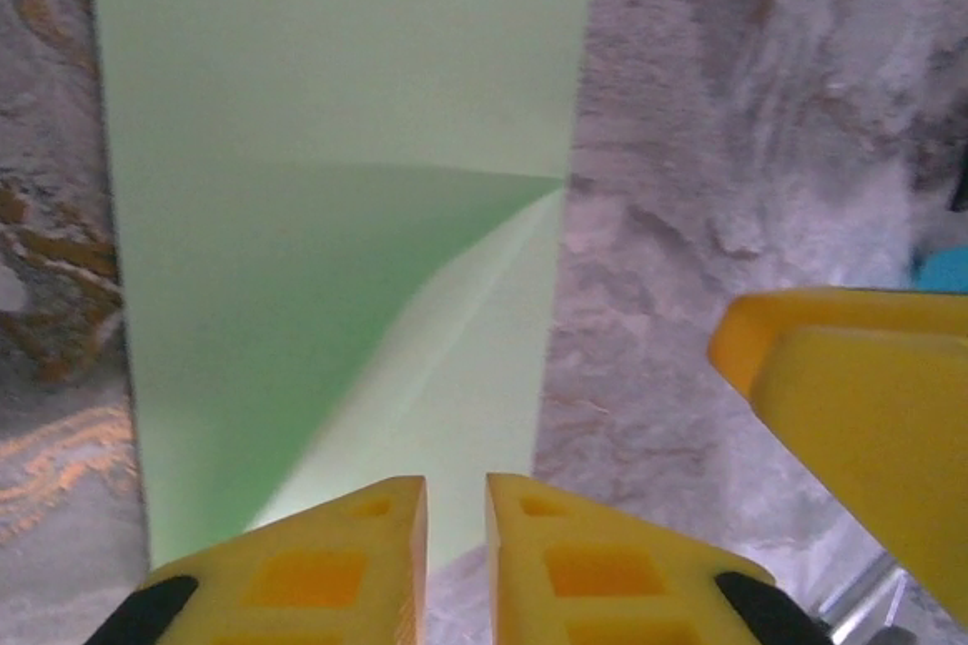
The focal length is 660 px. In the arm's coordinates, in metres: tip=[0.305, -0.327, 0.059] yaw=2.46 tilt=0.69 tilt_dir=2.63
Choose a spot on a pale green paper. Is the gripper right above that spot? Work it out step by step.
Pale green paper: at (341, 47)
Spot straight below the gripper: (310, 389)
Offset right in the picture ≈ 0.010 m
Offset up in the picture ≈ 0.062 m
Picture right, in the arm's axes = (cos(yaw), sin(yaw)) = (cos(2.46), sin(2.46)) = (-0.777, 0.630)
Picture up, in the arm's axes = (-sin(yaw), cos(yaw)) = (-0.630, -0.777)
Move = offset right × picture right + offset up × picture up = 0.010 × (-0.777, 0.630) + 0.062 × (-0.630, -0.777) = (-0.047, -0.042) m
Target = tip + move = (0.305, -0.327) + (-0.047, -0.042) = (0.258, -0.369) m
Length of the move = √((-0.047)² + (-0.042)²) = 0.063 m
Lined up (within 0.02 m)? 0.063 ≥ 0.02, so no
